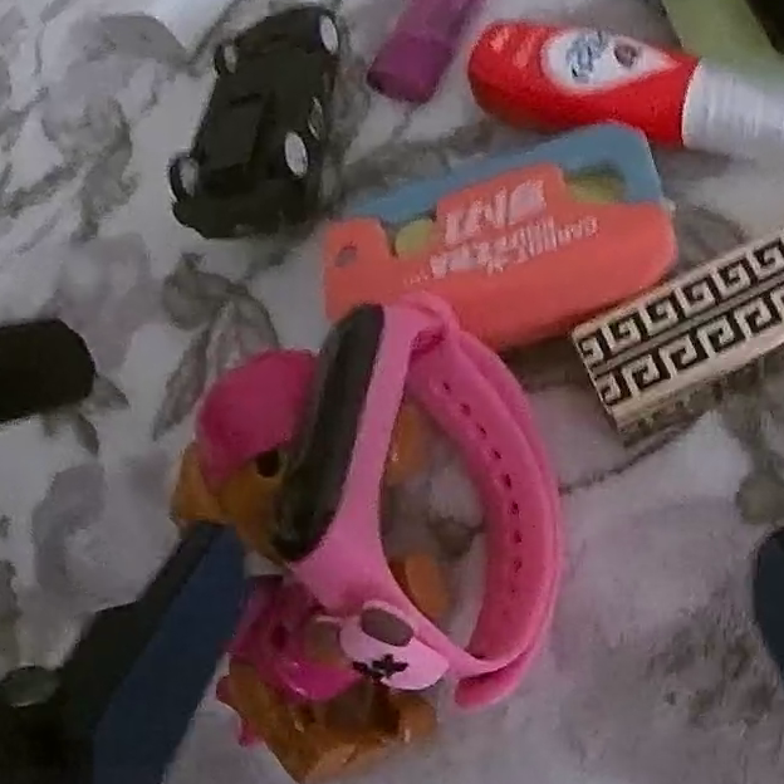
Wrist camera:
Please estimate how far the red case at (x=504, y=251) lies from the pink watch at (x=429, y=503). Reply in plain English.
distance from the red case to the pink watch is roughly 5.1 cm
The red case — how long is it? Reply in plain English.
Measured end to end, the red case is approximately 6.8 cm.
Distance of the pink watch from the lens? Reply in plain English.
In this image, the depth of the pink watch is roughly 14.8 cm.
